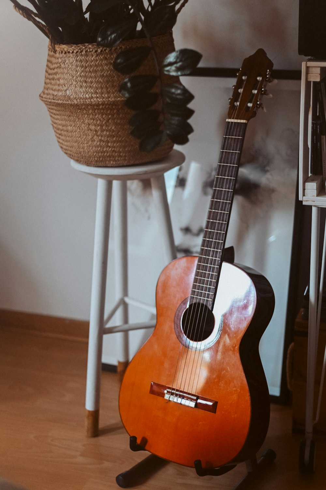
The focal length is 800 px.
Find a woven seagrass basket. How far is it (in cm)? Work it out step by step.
Location: (96, 103)
Edge pixels: (84, 44), (109, 166)
Size in pixels = √((109 - 84)² + (166 - 44)²) = 125 px
Actual size ≈ 28.8 cm
Depth = focal length · actual size / size in pixels = 800 · 28.8 / 125 = 184.3 cm
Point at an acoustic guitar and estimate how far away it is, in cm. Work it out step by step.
Location: (207, 331)
Edge pixels: (186, 463), (260, 49)
Size in pixels = √((260 - 186)² + (463 - 49)²) = 421 px
Actual size ≈ 99.1 cm
Depth = focal length · actual size / size in pixels = 800 · 99.1 / 421 = 188.3 cm
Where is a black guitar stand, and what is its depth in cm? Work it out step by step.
Location: (158, 463)
Edge pixels: (115, 478), (274, 459)
Size in pixels = √((274 - 115)² + (478 - 459)²) = 160 px
Actual size ≈ 39.1 cm
Depth = focal length · actual size / size in pixels = 800 · 39.1 / 160 = 195.5 cm
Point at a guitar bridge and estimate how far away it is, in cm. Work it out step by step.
Location: (183, 397)
Edge pixels: (150, 387), (216, 408)
Size in pixels = √((216 - 150)² + (408 - 387)²) = 69 px
Actual size ≈ 16.1 cm
Depth = focal length · actual size / size in pixels = 800 · 16.1 / 69 = 186.7 cm
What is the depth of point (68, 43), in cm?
182.6
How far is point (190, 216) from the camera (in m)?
2.287
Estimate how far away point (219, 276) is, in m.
1.882
